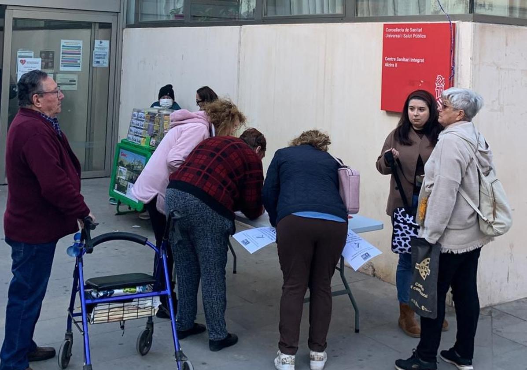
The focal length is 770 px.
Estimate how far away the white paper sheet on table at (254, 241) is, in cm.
473.0
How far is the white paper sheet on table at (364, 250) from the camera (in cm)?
489.8
